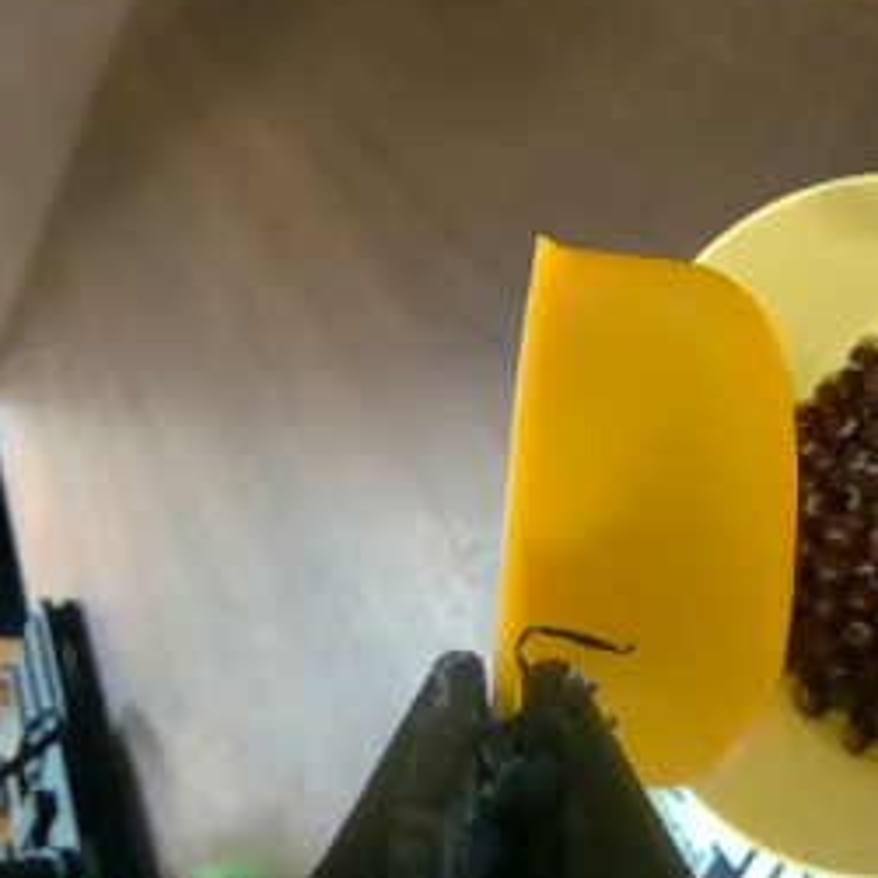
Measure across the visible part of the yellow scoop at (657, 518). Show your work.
Physical size ≈ 3.1 cm
Edge pixels: (510, 507), (793, 529)
Size in pixels = sqrt((793 - 510)^2 + (529 - 507)^2) = 284 px
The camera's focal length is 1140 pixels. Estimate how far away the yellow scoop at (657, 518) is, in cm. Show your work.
Depth = focal length * physical size / size in pixels = 1140 * 3.1 / 284 = 12.4 cm
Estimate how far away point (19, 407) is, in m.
0.88
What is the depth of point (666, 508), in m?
0.12
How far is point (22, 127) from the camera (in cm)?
91.1
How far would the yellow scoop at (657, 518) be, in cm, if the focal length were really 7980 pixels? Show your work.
Depth = focal length * physical size / size in pixels = 7980 * 3.1 / 284 = 87.1 cm
